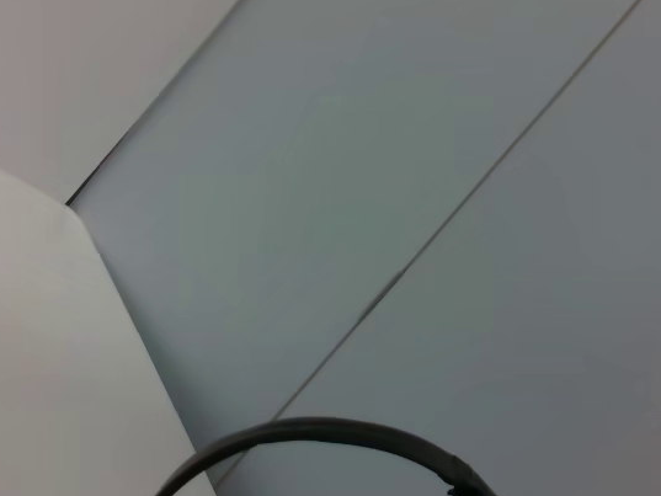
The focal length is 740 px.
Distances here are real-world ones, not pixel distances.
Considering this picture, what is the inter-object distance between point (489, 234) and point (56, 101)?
0.489 meters

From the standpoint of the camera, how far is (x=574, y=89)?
50.5cm

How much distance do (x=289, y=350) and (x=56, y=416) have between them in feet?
0.559

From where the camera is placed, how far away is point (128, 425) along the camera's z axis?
52.5 centimetres

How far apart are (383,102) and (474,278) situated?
7.58 inches

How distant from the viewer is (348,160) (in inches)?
24.00

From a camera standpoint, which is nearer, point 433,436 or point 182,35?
point 433,436

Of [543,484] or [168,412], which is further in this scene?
[168,412]

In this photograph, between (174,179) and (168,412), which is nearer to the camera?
(168,412)

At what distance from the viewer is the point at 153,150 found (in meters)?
0.792

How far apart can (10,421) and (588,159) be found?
1.254 feet

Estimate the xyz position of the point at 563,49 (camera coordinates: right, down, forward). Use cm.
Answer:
(16.4, -14.0, 52.4)

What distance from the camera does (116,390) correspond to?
1.814 feet

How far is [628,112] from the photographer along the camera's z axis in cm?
47.3

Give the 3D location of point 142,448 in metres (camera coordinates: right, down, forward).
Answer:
(-0.127, 0.135, 0.510)

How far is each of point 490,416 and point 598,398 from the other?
6.5 centimetres

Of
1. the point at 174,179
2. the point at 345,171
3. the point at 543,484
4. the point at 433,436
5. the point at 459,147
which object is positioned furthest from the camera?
the point at 174,179

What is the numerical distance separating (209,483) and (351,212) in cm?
22.5

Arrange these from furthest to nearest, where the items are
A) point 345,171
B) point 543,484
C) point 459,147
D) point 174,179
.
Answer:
point 174,179 → point 345,171 → point 459,147 → point 543,484

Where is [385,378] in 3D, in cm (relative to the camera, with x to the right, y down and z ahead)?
(3.7, 8.8, 50.1)

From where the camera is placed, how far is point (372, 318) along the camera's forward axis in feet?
1.736

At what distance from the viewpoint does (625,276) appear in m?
0.429

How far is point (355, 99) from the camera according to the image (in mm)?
635
